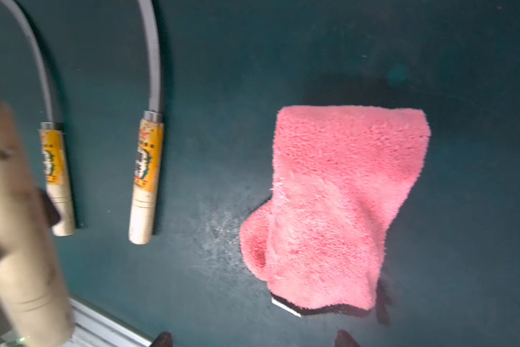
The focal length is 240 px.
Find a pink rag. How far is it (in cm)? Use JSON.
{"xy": [337, 207], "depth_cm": 15.0}
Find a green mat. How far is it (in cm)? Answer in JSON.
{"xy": [495, 146], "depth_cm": 16.4}
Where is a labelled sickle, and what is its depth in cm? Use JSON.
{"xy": [146, 165], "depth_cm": 24.7}
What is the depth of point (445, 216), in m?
0.18
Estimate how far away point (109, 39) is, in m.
0.25
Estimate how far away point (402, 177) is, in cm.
14.0
